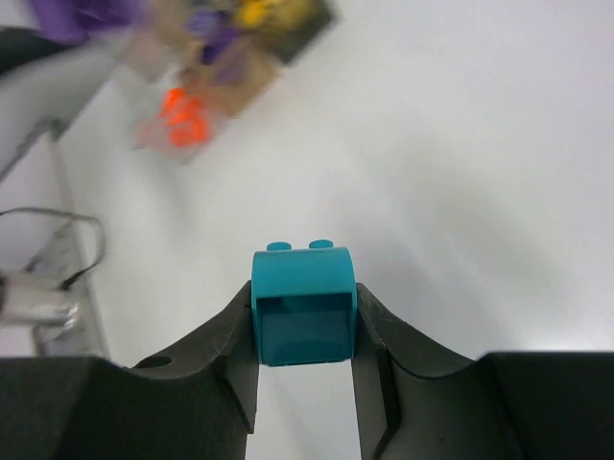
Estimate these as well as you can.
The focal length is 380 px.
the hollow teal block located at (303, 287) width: 3.2 cm
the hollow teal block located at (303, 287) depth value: 11.5 cm
